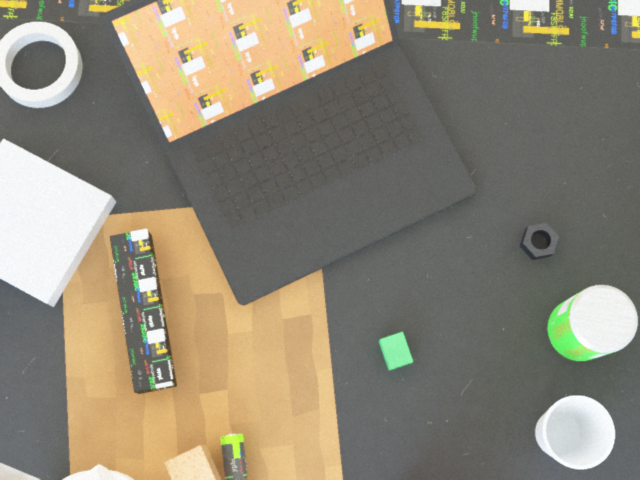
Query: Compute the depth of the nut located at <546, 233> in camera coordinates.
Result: 1.162 metres
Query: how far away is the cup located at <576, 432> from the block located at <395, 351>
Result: 0.231 metres
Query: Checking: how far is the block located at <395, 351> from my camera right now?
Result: 1.124 metres
